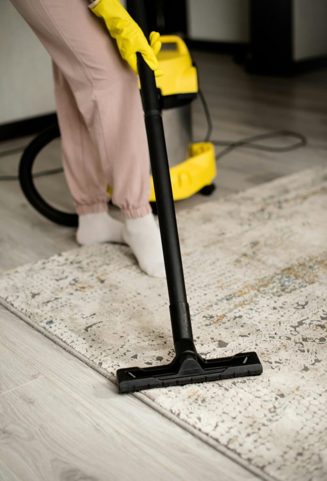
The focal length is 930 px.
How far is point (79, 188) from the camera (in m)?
2.468
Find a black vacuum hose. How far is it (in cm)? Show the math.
Position in the image: (30, 180)
Endpoints: (33, 140), (53, 221)
Size in the image = √((53 − 33)² + (221 − 140)²) = 83 px
True size ≈ 23.3 cm
Depth = focal length × true size ÷ size in the image = 930 × 23.3 ÷ 83 = 261.1 cm
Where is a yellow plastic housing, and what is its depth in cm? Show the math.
Position in the image: (191, 172)
Endpoints: (150, 201), (214, 149)
Size in the image = √((214 − 150)² + (201 − 149)²) = 82 px
True size ≈ 24.0 cm
Depth = focal length × true size ÷ size in the image = 930 × 24.0 ÷ 82 = 272.2 cm
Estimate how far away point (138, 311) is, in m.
2.134
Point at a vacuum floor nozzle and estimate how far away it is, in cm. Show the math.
Position in the image: (188, 371)
Endpoints: (118, 381), (259, 362)
Size in the image = √((259 − 118)² + (381 − 362)²) = 142 px
True size ≈ 28.9 cm
Depth = focal length × true size ÷ size in the image = 930 × 28.9 ÷ 142 = 189.3 cm
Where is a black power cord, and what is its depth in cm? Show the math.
Position in the image: (250, 139)
Endpoints: (207, 128), (305, 144)
Size in the image = √((305 − 207)² + (144 − 128)²) = 99 px
True size ≈ 35.3 cm
Depth = focal length × true size ÷ size in the image = 930 × 35.3 ÷ 99 = 331.6 cm
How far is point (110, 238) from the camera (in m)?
2.471
